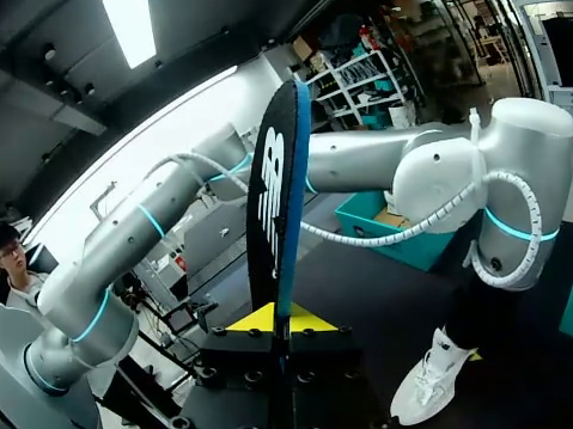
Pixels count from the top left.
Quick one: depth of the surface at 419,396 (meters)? 0.302 meters
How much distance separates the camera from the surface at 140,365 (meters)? 2.198 meters
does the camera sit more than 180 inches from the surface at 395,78 no
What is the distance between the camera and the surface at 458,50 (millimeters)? 3487 millimeters
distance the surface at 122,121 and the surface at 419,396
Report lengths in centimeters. 520.2 centimeters
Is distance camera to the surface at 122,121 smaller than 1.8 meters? no
